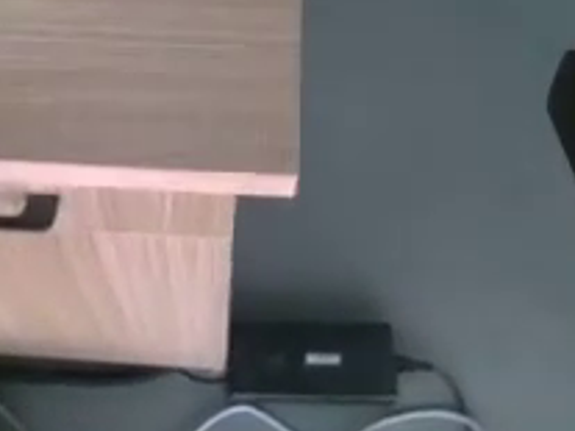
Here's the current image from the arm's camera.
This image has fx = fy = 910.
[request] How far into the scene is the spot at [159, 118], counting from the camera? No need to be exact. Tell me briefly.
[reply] Looks like 487 mm.
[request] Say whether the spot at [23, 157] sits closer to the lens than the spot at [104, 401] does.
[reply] Yes
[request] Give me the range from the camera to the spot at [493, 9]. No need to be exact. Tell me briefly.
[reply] Somewhere near 1409 mm.
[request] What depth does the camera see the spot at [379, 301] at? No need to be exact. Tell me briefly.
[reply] About 1238 mm.
